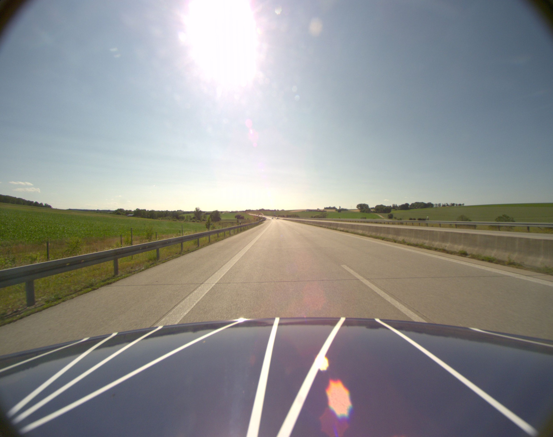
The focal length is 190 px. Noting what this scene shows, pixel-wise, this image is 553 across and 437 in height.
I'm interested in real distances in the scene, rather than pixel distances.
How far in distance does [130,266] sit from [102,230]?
5271cm

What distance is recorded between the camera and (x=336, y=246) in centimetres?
1049

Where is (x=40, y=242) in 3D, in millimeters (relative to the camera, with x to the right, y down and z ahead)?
(-29086, 2641, 23777)

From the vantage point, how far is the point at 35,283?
382 cm

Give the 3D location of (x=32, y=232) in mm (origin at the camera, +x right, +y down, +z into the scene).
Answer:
(-41195, 1966, 32681)

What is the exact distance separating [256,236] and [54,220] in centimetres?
7197

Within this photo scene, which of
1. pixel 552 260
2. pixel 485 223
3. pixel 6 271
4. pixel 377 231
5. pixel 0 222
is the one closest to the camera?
pixel 552 260

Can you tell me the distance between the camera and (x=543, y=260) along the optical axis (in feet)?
16.1

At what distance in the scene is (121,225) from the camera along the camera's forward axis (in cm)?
7096

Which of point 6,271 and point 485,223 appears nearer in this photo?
point 6,271

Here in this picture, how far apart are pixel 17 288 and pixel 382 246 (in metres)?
12.3

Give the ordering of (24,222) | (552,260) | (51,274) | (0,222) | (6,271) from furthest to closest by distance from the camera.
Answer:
(24,222)
(0,222)
(6,271)
(552,260)
(51,274)

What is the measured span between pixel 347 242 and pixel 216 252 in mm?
7654

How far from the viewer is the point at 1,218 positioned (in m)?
44.2

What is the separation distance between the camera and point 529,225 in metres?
14.9

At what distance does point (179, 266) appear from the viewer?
7199 mm

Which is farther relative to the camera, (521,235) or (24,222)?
(24,222)

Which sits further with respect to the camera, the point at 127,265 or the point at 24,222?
the point at 24,222

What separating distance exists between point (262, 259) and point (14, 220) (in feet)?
226

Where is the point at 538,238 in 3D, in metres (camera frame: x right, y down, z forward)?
(16.38, 1.11, 12.19)

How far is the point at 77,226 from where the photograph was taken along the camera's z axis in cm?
4924

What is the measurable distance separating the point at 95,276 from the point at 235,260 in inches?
174

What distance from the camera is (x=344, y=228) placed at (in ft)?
64.6
